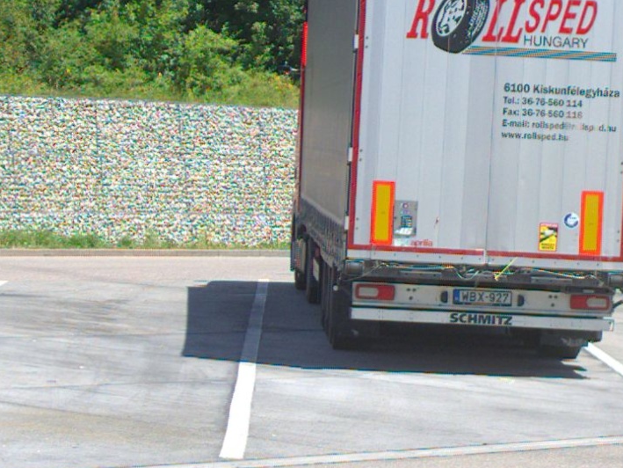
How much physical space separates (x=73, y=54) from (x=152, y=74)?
4.92 ft

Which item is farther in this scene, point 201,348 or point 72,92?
point 72,92

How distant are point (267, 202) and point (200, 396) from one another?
32.1 m

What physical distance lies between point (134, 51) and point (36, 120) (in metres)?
5.09

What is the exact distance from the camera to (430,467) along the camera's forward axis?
18.6 m

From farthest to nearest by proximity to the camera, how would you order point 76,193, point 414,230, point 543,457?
point 76,193 → point 414,230 → point 543,457

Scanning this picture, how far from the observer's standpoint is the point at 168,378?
2491cm

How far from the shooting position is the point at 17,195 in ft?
169

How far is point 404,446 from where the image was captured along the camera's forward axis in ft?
66.0

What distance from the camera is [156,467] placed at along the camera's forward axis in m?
18.4

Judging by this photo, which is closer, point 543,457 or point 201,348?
point 543,457

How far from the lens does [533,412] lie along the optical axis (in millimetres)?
23258

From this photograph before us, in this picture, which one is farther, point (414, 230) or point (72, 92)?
point (72, 92)

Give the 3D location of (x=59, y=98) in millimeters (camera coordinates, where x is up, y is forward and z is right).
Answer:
(2338, 52339, -4386)

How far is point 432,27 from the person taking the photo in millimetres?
26579

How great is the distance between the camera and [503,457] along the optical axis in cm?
1957

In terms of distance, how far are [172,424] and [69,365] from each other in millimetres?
4636

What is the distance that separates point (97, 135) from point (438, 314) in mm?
26530

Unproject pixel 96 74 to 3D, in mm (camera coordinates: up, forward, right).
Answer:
(2954, 56128, -4017)

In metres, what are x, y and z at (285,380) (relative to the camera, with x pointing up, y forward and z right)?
(-1.22, 25.33, -0.22)

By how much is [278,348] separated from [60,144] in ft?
78.2

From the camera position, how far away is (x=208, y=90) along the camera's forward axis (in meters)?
57.6

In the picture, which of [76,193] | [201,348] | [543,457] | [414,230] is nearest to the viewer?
[543,457]
